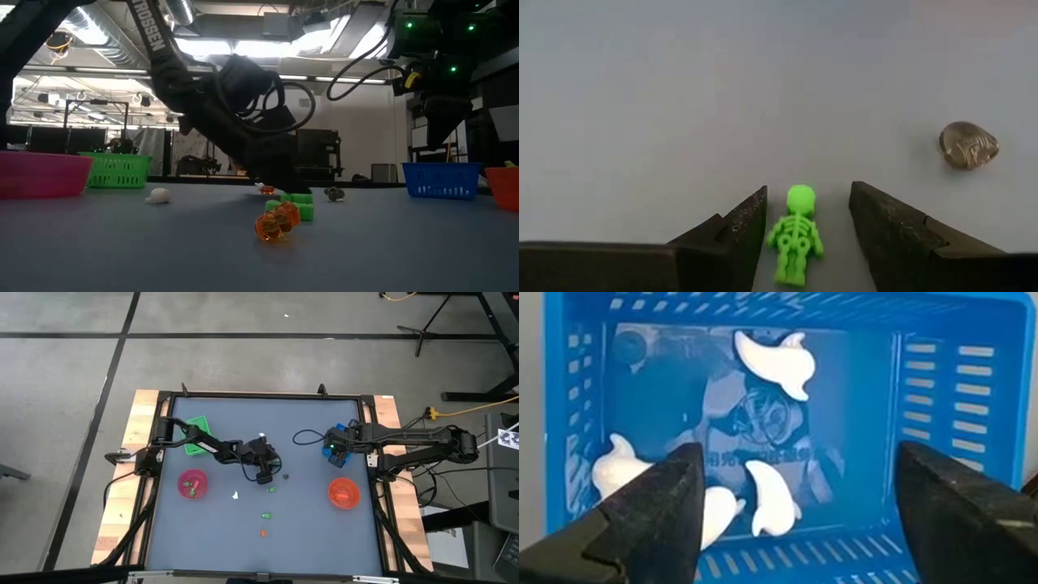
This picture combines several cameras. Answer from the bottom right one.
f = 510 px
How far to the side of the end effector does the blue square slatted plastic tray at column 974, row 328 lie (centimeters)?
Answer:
right: 7.1 cm
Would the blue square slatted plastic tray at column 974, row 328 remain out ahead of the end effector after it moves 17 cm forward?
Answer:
no
